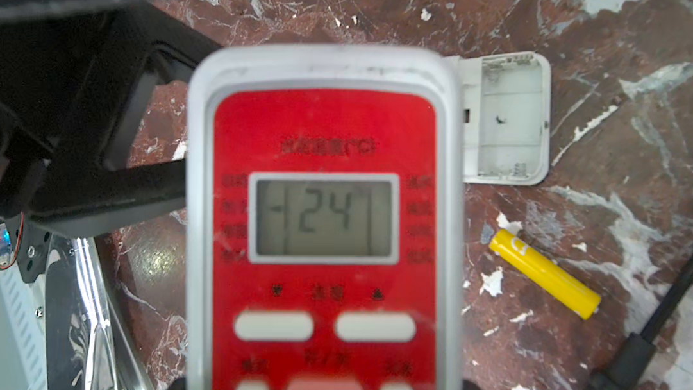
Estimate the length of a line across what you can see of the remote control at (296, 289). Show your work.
True size ≈ 5.1 cm
Edge pixels: (186, 289), (459, 289)
Apparent size = 459 − 186 = 273 px
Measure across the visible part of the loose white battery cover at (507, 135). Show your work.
True size ≈ 5.4 cm
Edge pixels: (500, 54), (512, 185)
Apparent size = √((512 − 500)² + (185 − 54)²) = 132 px
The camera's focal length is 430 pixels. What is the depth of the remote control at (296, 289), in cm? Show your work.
Depth = focal length × true size ÷ apparent size = 430 × 5.1 ÷ 273 = 8.0 cm
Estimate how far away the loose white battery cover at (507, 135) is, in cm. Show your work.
Depth = focal length × true size ÷ apparent size = 430 × 5.4 ÷ 132 = 17.6 cm
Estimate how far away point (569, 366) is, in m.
0.174
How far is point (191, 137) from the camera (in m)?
0.083
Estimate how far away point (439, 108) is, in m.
0.082
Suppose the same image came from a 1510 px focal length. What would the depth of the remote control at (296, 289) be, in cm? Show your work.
Depth = focal length × true size ÷ apparent size = 1510 × 5.1 ÷ 273 = 28.2 cm
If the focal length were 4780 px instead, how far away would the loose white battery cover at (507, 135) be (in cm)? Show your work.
Depth = focal length × true size ÷ apparent size = 4780 × 5.4 ÷ 132 = 195.5 cm
